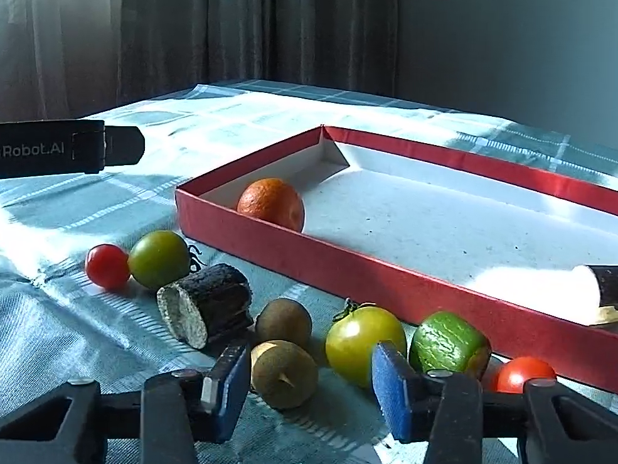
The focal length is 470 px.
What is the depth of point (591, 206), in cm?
32.3
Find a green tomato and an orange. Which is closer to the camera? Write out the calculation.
Green tomato: pixel (359, 329), depth ≈ 18.8 cm
Orange: pixel (272, 201), depth ≈ 27.4 cm
Compare the depths: 18.8 < 27.4
Answer: green tomato
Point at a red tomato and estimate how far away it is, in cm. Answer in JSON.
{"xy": [108, 272], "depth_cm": 24.8}
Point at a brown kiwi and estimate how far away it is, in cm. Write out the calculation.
Location: (283, 371)
Endpoints: (284, 340), (284, 409)
Span in pixels = 409 - 340 = 69 px
Physical span ≈ 2.8 cm
Distance = focal length * physical span / span in pixels = 470 * 2.8 / 69 = 19.1 cm
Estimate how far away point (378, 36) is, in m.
1.347
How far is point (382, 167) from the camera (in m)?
0.413
